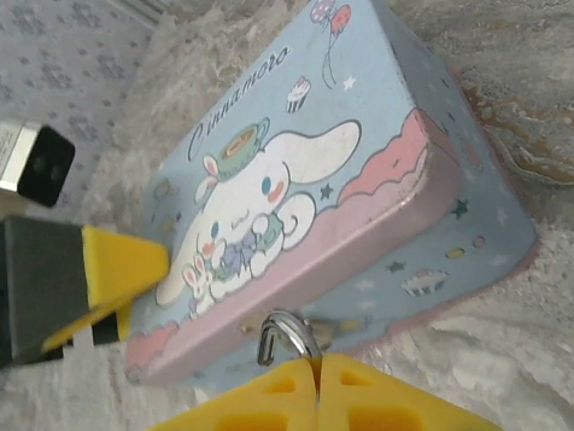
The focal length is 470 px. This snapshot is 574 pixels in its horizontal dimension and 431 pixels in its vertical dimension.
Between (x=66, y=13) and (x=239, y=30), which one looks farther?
(x=66, y=13)

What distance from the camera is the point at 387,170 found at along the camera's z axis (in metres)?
0.130

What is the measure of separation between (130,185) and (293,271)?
1.468ft

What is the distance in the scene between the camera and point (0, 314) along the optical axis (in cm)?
18.9

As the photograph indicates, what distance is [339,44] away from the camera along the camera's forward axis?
0.172m

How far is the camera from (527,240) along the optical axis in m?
0.163

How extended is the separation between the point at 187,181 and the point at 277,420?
17.8cm

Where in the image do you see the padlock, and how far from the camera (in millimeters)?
(287, 331), 99 millimeters

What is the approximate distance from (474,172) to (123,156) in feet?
1.830

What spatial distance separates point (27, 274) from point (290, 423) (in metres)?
0.156

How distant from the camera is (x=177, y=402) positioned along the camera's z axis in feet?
1.033

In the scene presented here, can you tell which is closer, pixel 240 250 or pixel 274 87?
pixel 240 250

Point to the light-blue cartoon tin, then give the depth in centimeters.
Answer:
[322, 156], 15.6 centimeters

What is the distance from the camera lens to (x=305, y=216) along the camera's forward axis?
0.500 feet

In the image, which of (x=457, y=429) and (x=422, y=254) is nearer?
(x=457, y=429)

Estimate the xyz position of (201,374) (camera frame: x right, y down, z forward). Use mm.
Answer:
(-36, 68, 206)

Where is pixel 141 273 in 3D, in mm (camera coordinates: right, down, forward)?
(-63, 25, 208)

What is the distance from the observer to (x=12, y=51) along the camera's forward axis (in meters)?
0.692

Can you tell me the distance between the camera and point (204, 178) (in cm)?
22.4
